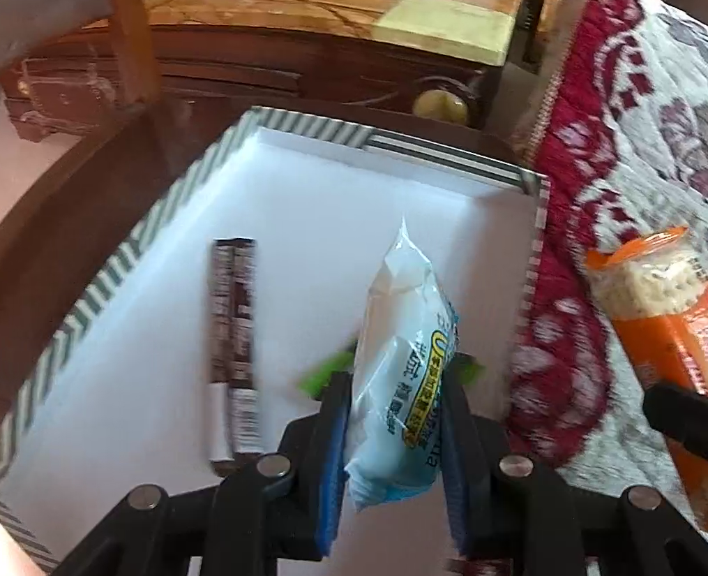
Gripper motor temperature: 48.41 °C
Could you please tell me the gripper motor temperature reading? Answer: The gripper motor temperature reading is 48.41 °C.
What is the distance between the camera and the dark brown stick packet at (234,343)? Answer: I'd estimate 0.221 m.
Under 0.4 m from the camera, point (379,528)? Answer: Yes.
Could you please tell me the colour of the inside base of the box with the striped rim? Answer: White
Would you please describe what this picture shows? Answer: A gripper with black jaws holds a pale, shiny snack packet above a shallow box with a striped rim, which contains a thin packet and something green, with patterned fabric and another packet to the right.
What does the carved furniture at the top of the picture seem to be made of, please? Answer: It seems to be made of wood.
